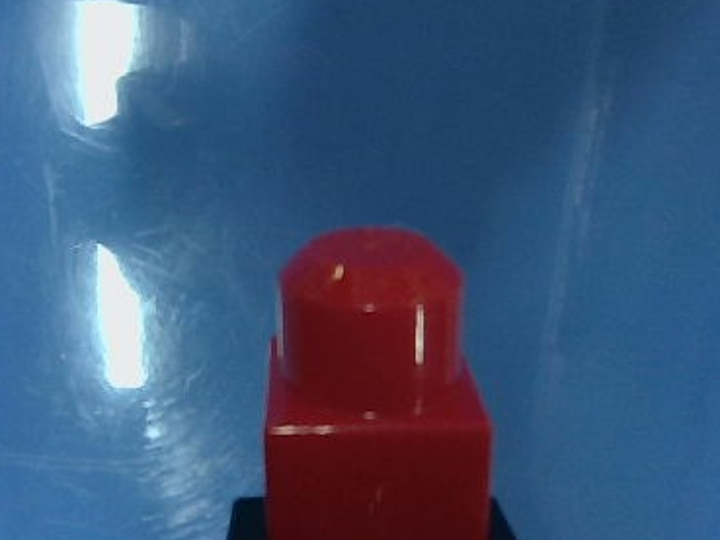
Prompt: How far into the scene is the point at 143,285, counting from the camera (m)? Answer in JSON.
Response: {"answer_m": 0.204}

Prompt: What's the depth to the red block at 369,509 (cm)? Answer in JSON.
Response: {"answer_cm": 13.5}

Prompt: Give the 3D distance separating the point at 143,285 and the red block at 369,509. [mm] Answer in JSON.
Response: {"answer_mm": 92}

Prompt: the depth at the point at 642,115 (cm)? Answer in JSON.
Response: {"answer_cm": 20.3}

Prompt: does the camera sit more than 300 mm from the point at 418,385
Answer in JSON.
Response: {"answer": false}

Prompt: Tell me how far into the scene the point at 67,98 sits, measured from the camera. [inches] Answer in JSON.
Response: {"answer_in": 7.3}

